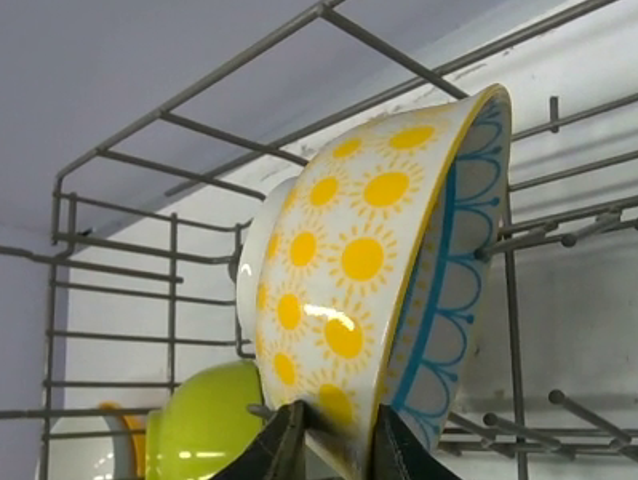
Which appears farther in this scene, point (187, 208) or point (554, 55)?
point (187, 208)

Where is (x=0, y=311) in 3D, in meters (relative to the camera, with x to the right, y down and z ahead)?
(-0.359, 0.081, 0.716)

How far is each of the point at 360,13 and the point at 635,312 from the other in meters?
0.219

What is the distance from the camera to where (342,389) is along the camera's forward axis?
0.120m

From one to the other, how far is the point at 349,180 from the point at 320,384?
1.84 inches

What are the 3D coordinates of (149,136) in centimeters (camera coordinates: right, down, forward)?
(-13.1, -7.9, 50.2)

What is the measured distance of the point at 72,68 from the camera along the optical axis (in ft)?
1.346

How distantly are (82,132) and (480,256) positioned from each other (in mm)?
370

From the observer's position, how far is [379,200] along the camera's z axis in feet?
0.431

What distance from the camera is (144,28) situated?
0.375m

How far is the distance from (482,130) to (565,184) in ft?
0.409

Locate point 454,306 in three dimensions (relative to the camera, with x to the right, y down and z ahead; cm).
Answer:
(4.7, 2.3, 21.7)

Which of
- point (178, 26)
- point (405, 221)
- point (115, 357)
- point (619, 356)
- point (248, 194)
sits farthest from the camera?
point (115, 357)

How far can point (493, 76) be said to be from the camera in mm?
347

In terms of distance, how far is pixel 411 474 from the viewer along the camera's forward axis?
8.9 cm

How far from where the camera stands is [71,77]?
0.423m

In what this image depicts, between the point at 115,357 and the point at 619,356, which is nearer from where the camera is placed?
the point at 619,356

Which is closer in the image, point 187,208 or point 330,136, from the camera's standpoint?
point 330,136

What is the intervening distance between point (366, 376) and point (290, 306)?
0.027 meters

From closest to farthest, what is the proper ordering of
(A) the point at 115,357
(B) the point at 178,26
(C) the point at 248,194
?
(B) the point at 178,26, (C) the point at 248,194, (A) the point at 115,357

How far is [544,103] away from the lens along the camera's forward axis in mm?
320

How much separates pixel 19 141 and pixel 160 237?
0.144 meters

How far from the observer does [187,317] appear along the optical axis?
1.787 ft
